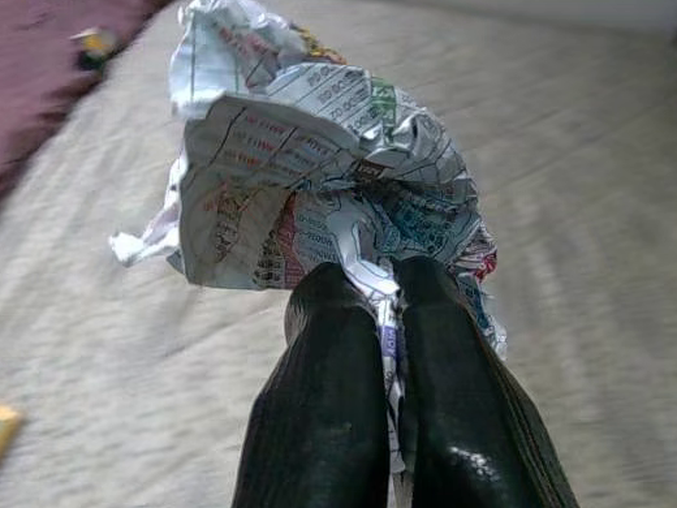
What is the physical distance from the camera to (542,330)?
55.8 cm

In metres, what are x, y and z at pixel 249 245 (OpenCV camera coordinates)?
(-0.020, -0.002, 0.116)

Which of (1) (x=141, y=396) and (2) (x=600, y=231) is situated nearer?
(1) (x=141, y=396)

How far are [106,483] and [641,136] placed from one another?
3.098 ft

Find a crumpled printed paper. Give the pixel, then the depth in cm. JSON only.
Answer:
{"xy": [303, 156], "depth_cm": 9.3}

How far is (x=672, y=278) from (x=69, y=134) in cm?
80.7

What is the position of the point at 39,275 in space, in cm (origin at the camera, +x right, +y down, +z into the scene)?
(-30.6, 2.2, 53.5)

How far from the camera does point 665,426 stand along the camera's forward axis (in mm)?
489

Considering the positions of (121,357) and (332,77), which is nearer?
(332,77)

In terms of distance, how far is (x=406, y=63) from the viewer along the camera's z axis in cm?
100.5

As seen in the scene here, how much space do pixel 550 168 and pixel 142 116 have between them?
2.023 ft

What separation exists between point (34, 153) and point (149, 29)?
42.4 centimetres

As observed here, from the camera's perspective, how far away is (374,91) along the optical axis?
0.09 meters

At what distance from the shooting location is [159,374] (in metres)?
0.47

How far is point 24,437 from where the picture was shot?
41.3 centimetres

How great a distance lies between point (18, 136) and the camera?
65.9 centimetres

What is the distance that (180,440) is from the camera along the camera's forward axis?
42.5 cm

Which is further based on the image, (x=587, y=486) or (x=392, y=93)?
(x=587, y=486)
